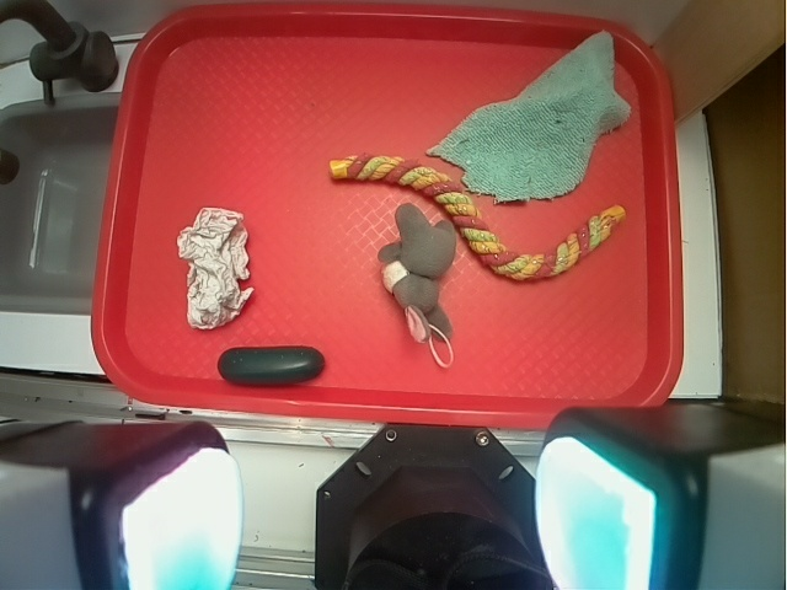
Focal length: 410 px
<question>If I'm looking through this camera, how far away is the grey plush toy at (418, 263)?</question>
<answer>Approximately 25.5 cm.</answer>
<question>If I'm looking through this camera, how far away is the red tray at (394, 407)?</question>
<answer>Approximately 27.0 cm.</answer>
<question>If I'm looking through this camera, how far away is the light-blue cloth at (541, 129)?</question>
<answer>Approximately 28.6 cm.</answer>
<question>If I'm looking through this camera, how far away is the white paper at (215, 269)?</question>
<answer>Approximately 25.4 cm.</answer>
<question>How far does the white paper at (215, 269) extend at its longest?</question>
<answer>Approximately 7.7 cm.</answer>
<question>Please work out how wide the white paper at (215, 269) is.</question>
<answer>Approximately 4.0 cm.</answer>
